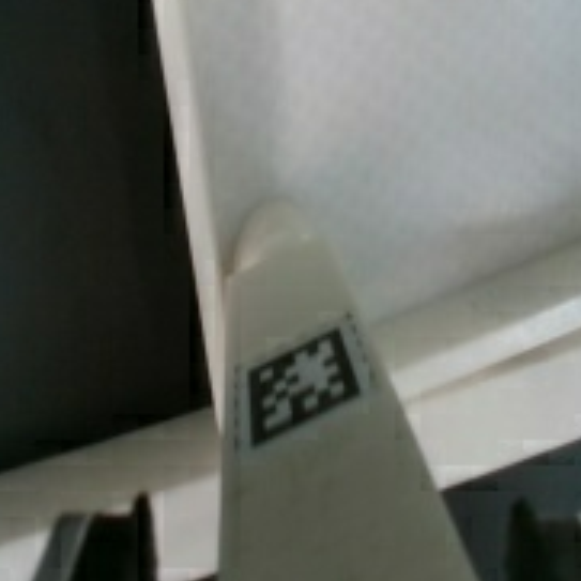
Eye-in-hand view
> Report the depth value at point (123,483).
172 millimetres.
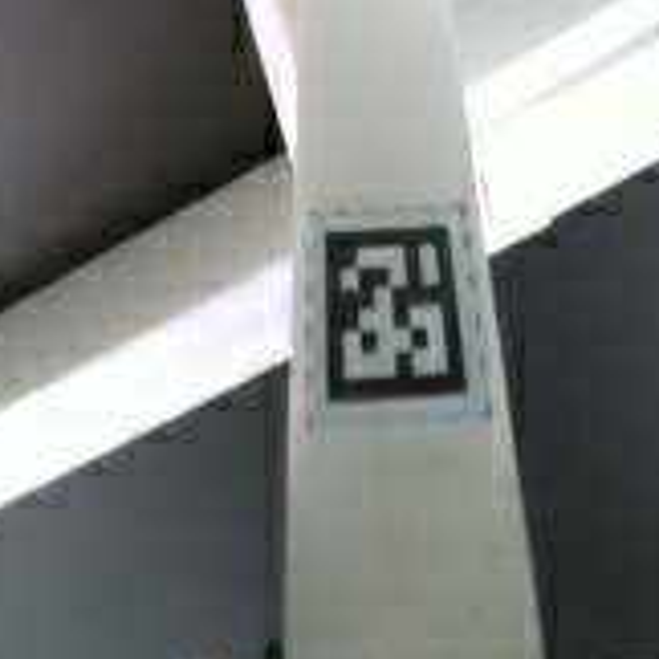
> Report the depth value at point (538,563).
280 millimetres.
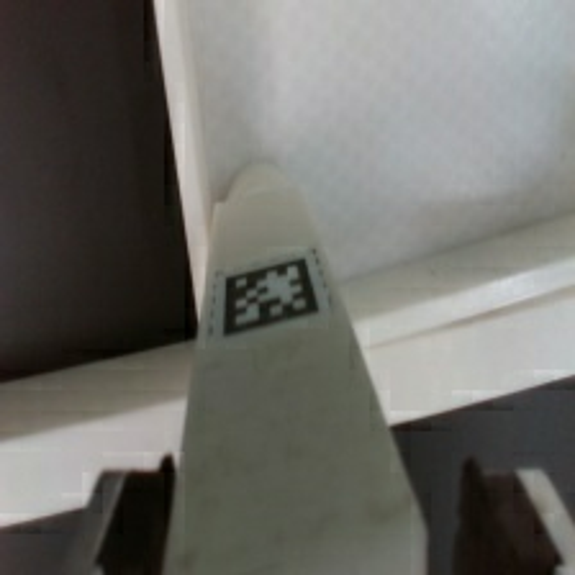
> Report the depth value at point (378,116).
166 millimetres.
